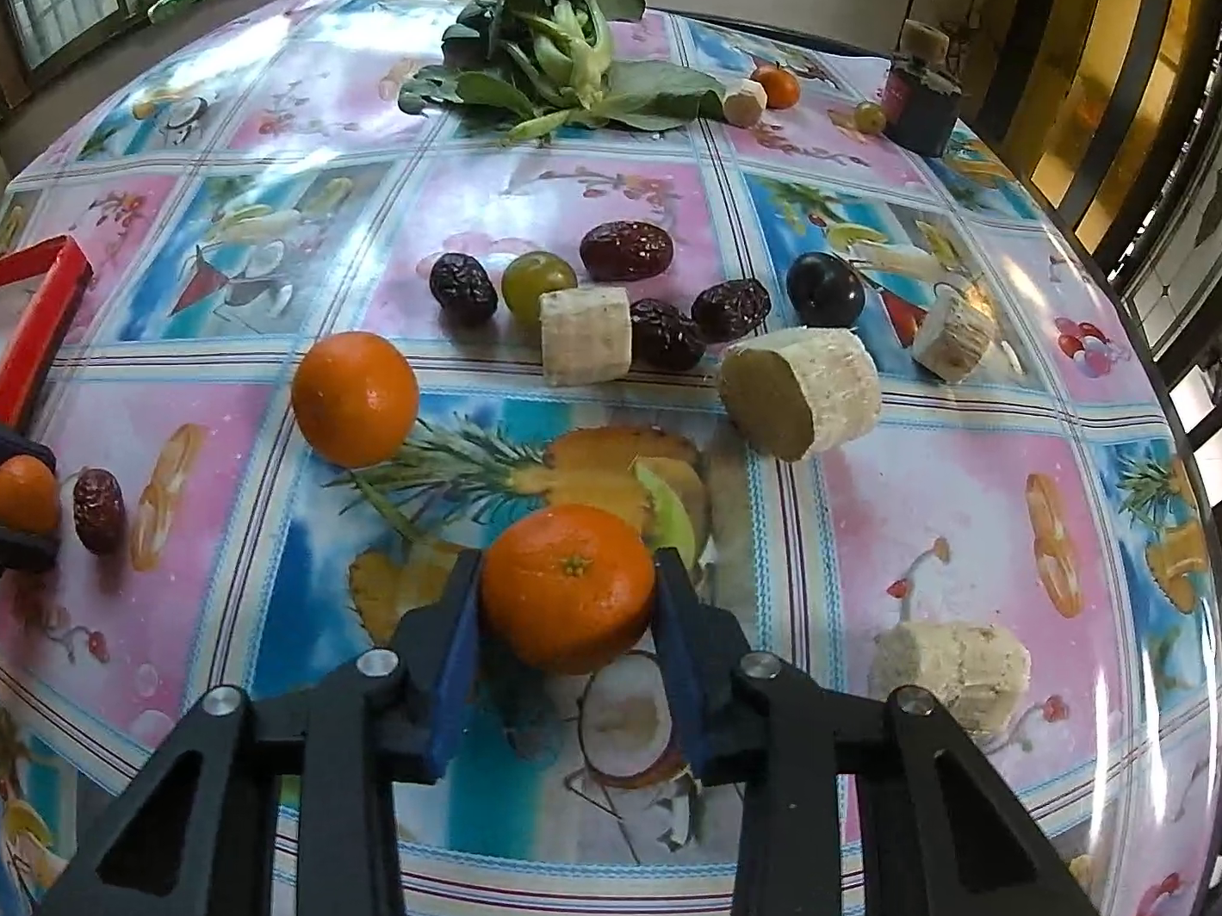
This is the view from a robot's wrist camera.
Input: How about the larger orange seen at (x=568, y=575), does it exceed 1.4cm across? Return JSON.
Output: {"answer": true}
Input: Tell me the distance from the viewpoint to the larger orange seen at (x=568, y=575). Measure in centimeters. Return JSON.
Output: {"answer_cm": 9}
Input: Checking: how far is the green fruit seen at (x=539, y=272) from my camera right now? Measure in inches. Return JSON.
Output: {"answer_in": 6}
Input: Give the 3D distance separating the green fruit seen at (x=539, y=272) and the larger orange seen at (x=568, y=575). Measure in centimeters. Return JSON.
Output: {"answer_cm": 9}
